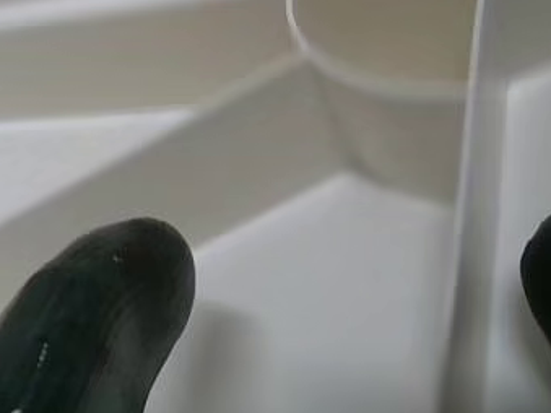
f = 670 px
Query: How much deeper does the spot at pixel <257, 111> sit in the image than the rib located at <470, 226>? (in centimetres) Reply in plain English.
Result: 3.2 cm.
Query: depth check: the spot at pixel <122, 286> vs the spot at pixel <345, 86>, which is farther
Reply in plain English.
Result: The spot at pixel <345, 86> is the more distant one.
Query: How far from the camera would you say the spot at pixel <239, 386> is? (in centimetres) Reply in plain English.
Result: 12.3 cm from the camera.
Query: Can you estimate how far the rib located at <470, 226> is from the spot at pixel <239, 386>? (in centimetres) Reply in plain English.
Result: They're about 5.1 cm apart.
